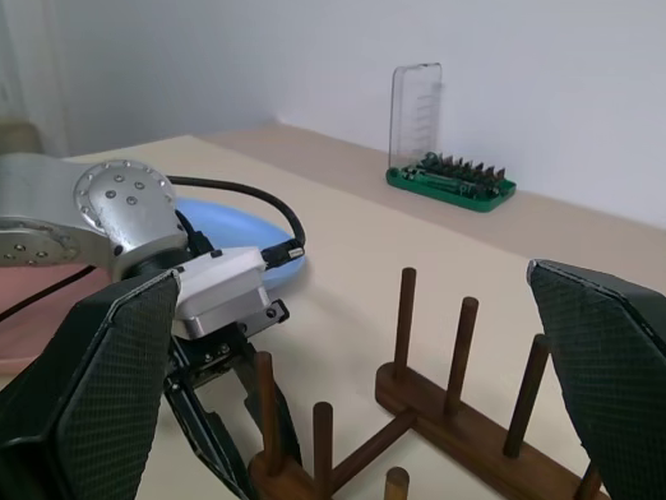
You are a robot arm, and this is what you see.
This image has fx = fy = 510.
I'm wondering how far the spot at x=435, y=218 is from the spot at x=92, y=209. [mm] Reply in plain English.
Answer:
About 425 mm.
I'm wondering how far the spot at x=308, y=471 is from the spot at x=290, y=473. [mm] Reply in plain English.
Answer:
About 34 mm.
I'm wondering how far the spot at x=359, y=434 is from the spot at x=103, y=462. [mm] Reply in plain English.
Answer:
About 257 mm.
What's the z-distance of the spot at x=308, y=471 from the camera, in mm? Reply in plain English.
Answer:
Its depth is about 277 mm.
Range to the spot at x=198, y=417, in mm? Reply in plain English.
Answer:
Roughly 252 mm from the viewpoint.
